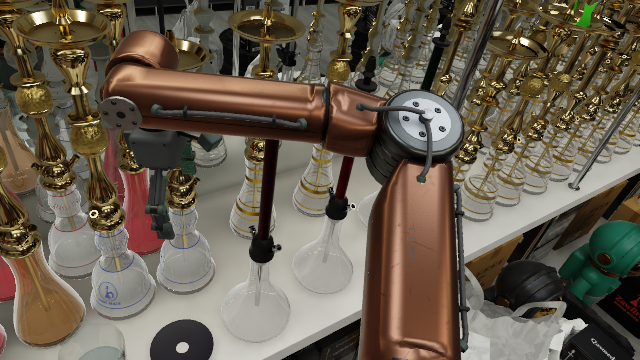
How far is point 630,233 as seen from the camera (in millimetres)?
1804

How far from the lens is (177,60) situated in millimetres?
590

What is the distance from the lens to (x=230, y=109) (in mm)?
505

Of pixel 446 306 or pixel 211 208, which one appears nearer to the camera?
pixel 446 306

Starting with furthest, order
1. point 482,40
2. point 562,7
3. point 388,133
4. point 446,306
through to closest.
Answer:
point 562,7 → point 482,40 → point 388,133 → point 446,306

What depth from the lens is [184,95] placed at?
500 millimetres

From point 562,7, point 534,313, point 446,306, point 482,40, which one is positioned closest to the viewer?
point 446,306

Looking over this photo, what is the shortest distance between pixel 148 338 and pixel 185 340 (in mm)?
90

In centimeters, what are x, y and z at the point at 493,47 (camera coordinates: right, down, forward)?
(43.9, -33.5, 111.4)

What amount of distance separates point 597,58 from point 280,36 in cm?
113.1

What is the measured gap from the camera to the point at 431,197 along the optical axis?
46.8cm

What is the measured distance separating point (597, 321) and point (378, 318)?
1766 mm

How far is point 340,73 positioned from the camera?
119.6 cm

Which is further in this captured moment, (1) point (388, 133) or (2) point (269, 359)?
(2) point (269, 359)

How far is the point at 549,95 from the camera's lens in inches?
57.42

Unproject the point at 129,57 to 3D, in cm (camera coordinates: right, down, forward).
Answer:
(-22.7, -14.6, 52.3)

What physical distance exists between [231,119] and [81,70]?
39.3 centimetres

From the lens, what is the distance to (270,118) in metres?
0.506

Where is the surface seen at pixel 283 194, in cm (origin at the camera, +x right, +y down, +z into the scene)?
(-13.0, 5.2, 156.5)

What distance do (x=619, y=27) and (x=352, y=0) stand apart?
34.10 inches

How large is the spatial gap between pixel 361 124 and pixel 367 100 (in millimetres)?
37

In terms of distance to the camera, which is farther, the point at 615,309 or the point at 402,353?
the point at 615,309

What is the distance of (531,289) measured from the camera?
60.32 inches
